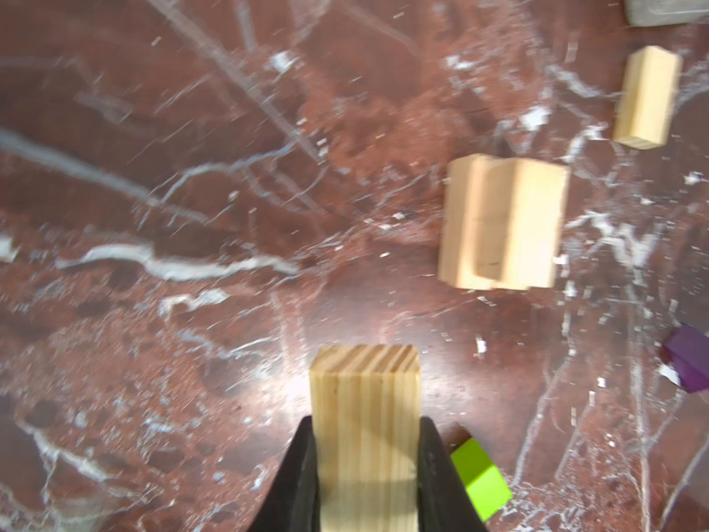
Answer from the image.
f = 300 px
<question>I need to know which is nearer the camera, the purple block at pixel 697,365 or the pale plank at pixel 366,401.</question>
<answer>the pale plank</answer>
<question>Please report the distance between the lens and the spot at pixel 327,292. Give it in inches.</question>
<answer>7.8 in</answer>
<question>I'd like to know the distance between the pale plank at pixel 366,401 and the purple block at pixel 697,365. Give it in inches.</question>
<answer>12.7 in</answer>
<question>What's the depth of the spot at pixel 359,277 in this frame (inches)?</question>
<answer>7.9 in</answer>
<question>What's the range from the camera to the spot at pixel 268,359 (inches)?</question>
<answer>7.8 in</answer>
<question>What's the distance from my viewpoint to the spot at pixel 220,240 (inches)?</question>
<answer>7.3 in</answer>
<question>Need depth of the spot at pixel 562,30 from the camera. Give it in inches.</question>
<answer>8.0 in</answer>
